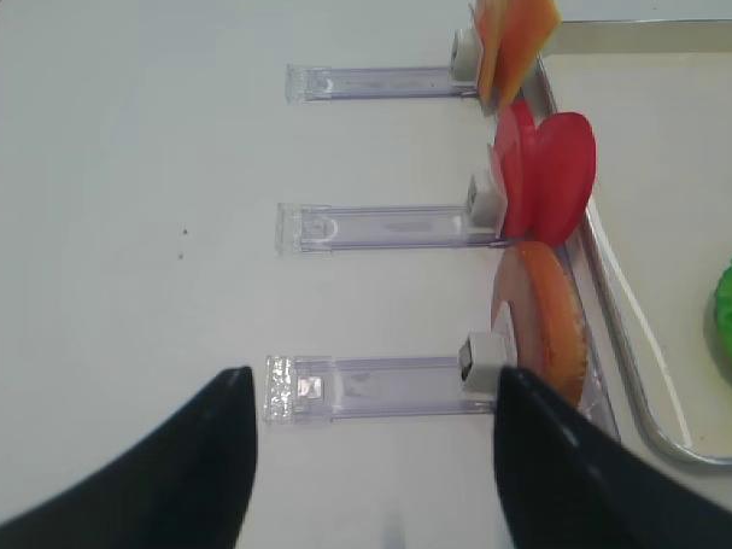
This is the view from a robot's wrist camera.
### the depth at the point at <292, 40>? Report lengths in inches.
20.3

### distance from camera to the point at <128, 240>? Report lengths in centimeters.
39.1

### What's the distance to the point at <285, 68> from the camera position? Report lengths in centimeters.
49.3

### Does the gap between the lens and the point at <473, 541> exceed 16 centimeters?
Yes.

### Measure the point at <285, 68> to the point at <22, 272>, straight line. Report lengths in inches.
10.0

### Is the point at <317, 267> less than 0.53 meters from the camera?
Yes.

